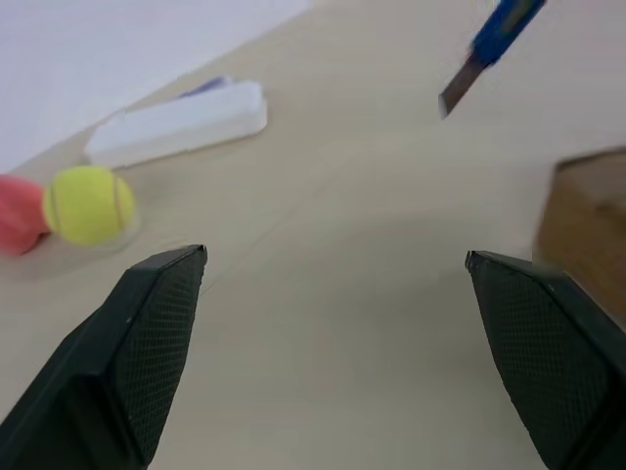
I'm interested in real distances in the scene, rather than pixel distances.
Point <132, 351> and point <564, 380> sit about 72 millimetres from each other.
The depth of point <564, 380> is 65 millimetres.
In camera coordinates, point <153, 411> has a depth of 69 millimetres.
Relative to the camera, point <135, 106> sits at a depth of 574 millimetres.
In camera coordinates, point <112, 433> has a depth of 61 millimetres.
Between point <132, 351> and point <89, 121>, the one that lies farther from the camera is point <89, 121>.
